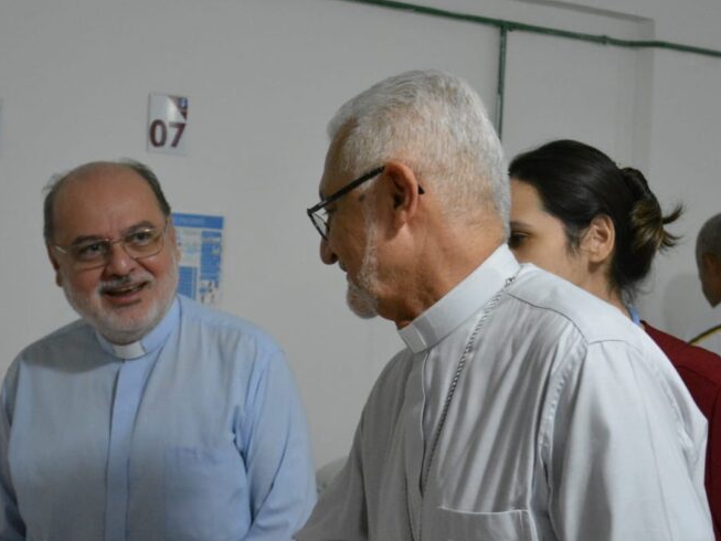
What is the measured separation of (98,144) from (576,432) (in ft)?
6.77

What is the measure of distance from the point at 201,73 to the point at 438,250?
1936 mm

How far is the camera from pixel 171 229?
1.92 metres

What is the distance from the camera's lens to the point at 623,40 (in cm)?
363

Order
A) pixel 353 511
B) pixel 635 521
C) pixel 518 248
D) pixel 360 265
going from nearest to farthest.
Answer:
1. pixel 635 521
2. pixel 360 265
3. pixel 353 511
4. pixel 518 248

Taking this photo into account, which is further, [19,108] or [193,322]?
[19,108]

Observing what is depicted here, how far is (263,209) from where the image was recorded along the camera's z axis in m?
2.91

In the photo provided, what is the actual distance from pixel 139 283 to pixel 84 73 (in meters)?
1.04

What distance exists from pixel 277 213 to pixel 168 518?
1.33 m

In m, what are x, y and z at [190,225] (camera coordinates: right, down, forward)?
(-0.50, -0.13, 2.78)

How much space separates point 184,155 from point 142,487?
1241 millimetres

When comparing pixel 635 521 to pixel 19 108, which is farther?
pixel 19 108

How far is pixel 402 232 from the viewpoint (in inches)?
40.3

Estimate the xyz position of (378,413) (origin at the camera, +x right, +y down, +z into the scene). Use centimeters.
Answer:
(2, 18, 121)

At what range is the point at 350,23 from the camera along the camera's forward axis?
3.05m

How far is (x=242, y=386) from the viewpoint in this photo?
1.83 metres

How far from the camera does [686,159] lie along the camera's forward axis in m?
3.69

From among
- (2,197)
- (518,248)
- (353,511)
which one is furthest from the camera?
(2,197)

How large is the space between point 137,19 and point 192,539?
1.56m

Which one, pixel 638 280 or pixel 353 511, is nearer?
pixel 353 511

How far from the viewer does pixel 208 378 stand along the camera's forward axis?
6.09 feet

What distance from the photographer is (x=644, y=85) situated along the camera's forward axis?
3.64m

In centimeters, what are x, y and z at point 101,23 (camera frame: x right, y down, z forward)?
(-72, -69, 264)
